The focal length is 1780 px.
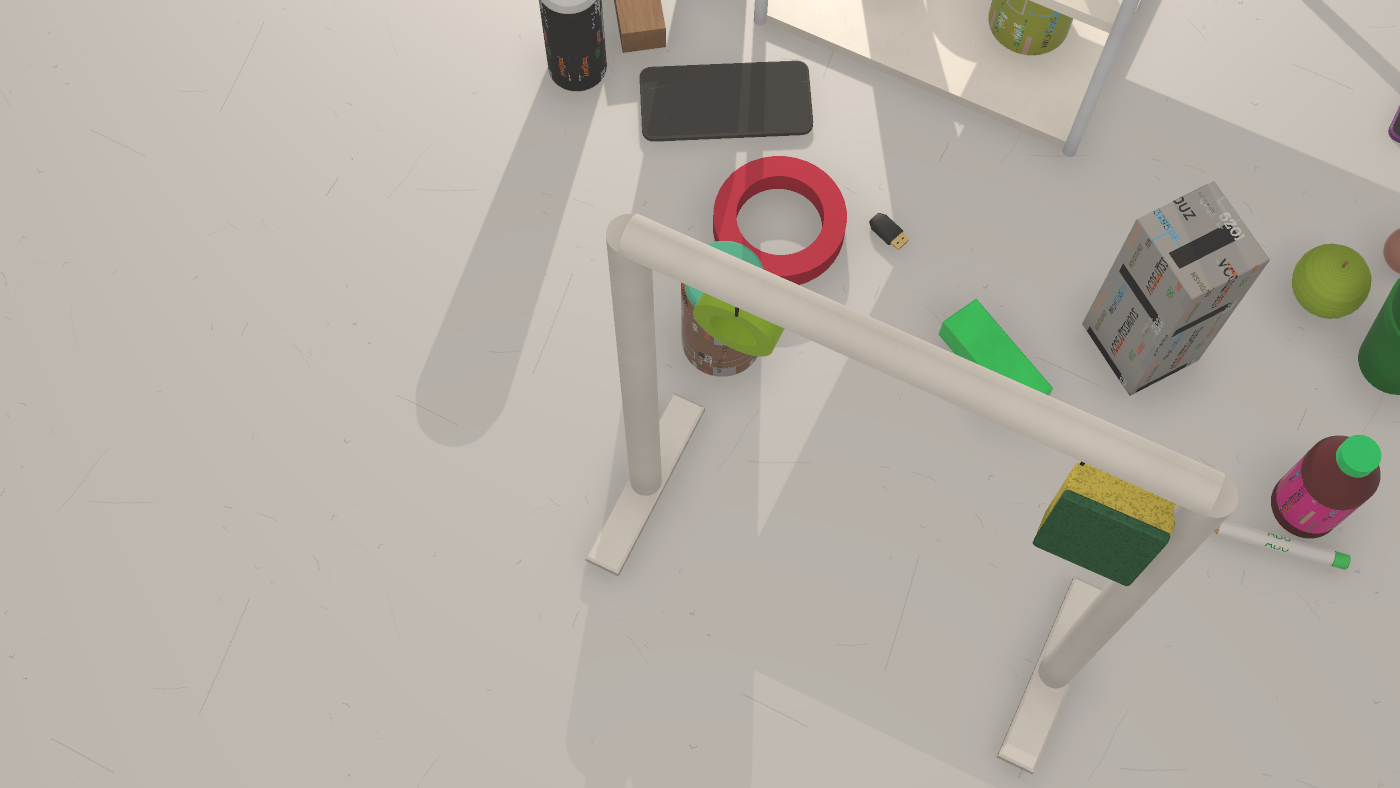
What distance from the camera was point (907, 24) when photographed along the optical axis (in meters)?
1.615

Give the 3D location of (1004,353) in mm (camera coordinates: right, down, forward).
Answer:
(254, -34, 1479)

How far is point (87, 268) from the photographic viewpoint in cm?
153.6

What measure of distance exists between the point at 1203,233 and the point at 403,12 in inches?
29.58

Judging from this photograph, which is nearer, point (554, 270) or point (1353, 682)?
point (1353, 682)

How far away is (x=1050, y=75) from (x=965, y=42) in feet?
0.269

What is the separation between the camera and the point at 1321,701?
4.617ft

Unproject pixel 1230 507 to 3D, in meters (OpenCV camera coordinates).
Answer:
(0.291, 0.062, 0.974)

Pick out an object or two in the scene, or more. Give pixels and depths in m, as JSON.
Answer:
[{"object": "sponge", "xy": [1105, 524], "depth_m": 1.022}]

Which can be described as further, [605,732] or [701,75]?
[701,75]

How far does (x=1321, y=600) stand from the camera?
1.437 meters

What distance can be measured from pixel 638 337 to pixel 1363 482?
0.597 meters

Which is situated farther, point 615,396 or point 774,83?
point 774,83

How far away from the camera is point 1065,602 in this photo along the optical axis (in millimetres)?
1423

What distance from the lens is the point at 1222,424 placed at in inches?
58.69

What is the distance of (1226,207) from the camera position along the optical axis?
133.9 cm

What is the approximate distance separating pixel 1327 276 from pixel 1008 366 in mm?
277

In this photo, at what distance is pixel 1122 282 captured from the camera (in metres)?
1.410
